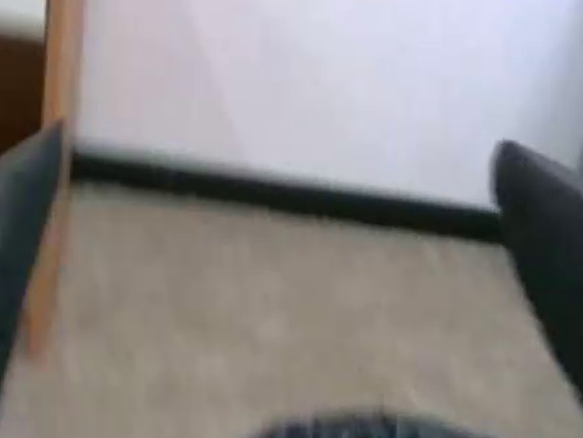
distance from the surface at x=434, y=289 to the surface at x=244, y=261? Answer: 293 mm.
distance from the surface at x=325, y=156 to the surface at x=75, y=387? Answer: 516 mm.
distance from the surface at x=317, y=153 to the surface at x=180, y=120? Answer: 220 mm.
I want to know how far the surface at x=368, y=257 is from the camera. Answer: 994 mm.
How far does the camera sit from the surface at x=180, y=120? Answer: 958 mm.
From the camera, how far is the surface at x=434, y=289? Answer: 985 mm.
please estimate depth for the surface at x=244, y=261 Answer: 887 mm.
